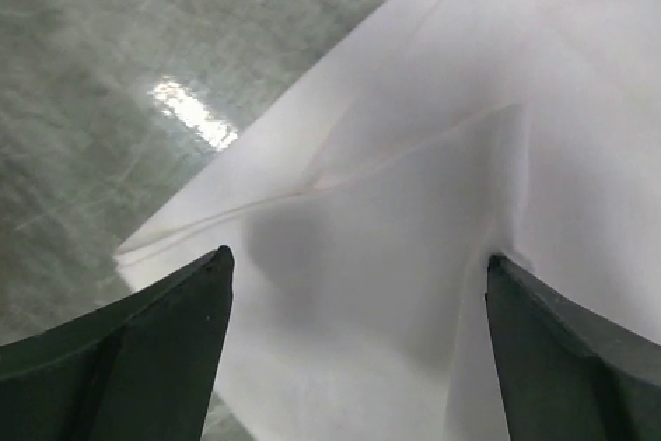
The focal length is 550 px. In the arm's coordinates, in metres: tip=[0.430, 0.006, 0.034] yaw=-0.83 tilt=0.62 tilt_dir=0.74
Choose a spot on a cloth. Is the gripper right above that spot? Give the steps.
Cloth: pixel (588, 98)
Spot straight below the gripper: (361, 241)
Offset right in the image ≈ 0.065 m
Offset up in the image ≈ 0.044 m
Image right, in the arm's axes = (cos(yaw), sin(yaw)) = (cos(-0.83), sin(-0.83)) = (0.675, -0.738)
Image up, in the arm's axes = (-sin(yaw), cos(yaw)) = (0.738, 0.675)
Move = offset right × image right + offset up × image up = 0.065 × (0.675, -0.738) + 0.044 × (0.738, 0.675) = (0.076, -0.018) m
Goal = tip + move = (0.430, 0.006) + (0.076, -0.018) = (0.506, -0.012) m
Length of the move = √(0.076² + (-0.018)²) = 0.078 m
Lined up (within 0.02 m)? 0.078 ≥ 0.02, so no
